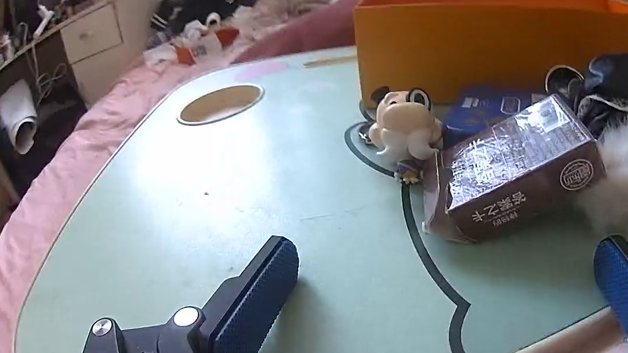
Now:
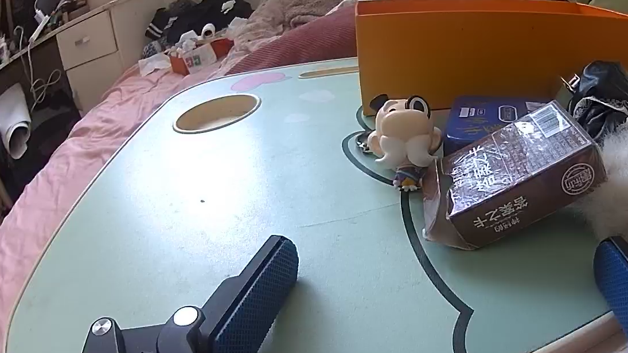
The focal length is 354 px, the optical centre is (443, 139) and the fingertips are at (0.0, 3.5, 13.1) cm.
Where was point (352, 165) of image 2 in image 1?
[354, 156]
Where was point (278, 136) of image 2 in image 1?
[282, 127]
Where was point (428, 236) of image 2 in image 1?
[428, 230]
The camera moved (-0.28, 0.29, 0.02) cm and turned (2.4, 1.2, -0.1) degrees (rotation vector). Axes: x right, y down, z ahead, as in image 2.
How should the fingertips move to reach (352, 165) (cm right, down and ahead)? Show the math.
Match in image 1: (354, 156)
Lens distortion: small
With the camera's turn undone = (354, 156) rotated by (-2.4, -1.2, 0.1) degrees = (346, 171)
Disparity in x = 346 − 352 = -6 px, too small to triangulate
Depth by eye ≈ 17.8 cm
Right of the camera = (x − centre x) × depth ÷ focal length = (352 − 443) × 17.8 ÷ 354 = -4.6 cm
Down from the camera = (y − centre y) × depth ÷ focal length = (165 − 139) × 17.8 ÷ 354 = 1.3 cm
From the fingertips = (right, down, depth) − fingertips = (-4.6, 1.3, 17.8) − (0.0, 3.5, 13.1) = (-4.6, -2.2, 4.7) cm
Between the fingers? no
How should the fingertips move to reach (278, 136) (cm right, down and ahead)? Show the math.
Match in image 1: (282, 127)
Lens distortion: too large to triangulate
Depth by eye ≈ 20.7 cm
Right of the camera ≈ -10.5 cm
Down from the camera ≈ -0.2 cm
From the fingertips = (right, down, depth) − fingertips = (-10.5, -0.2, 20.7) − (0.0, 3.5, 13.1) = (-10.5, -3.7, 7.6) cm
Between the fingers? no
